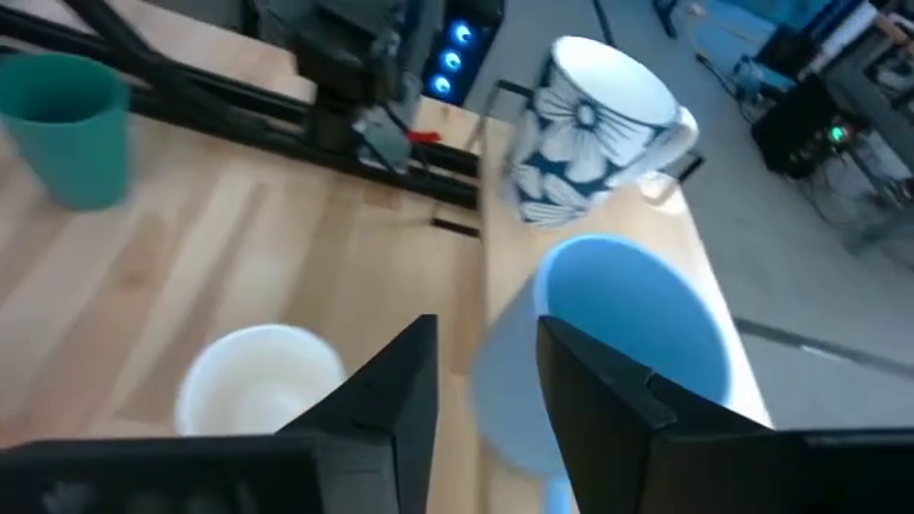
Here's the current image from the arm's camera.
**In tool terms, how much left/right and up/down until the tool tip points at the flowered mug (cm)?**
Right: 7.1 cm, up: 3.1 cm.

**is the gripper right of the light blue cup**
Nope.

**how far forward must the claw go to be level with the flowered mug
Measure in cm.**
Approx. 16.1 cm.

